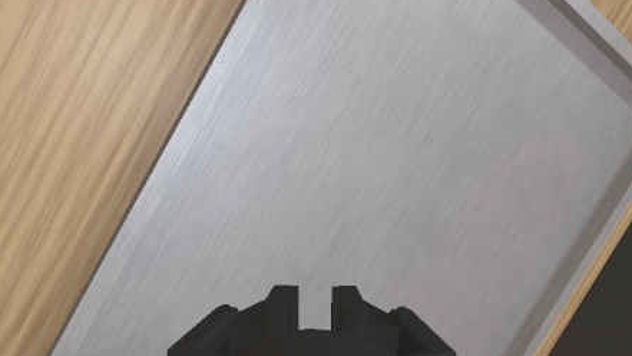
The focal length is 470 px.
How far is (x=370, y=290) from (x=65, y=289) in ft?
0.441

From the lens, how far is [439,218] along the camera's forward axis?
9.25 inches

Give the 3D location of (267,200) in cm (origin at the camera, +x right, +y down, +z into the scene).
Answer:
(-2.1, 0.9, 20.2)

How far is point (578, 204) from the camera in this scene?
26.4cm

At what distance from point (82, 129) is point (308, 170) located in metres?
0.089

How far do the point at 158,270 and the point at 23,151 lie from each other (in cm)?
6.7

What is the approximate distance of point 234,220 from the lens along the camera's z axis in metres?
0.200

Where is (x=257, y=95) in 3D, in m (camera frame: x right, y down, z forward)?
(-0.023, -0.033, 0.187)

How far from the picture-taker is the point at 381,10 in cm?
19.2

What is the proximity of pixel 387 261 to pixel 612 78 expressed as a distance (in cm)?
15.6

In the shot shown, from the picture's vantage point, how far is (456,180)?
0.231 metres

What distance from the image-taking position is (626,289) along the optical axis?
173.9 centimetres

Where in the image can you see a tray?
(380, 151)

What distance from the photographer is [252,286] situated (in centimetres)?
21.3

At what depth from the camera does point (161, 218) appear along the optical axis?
0.190m
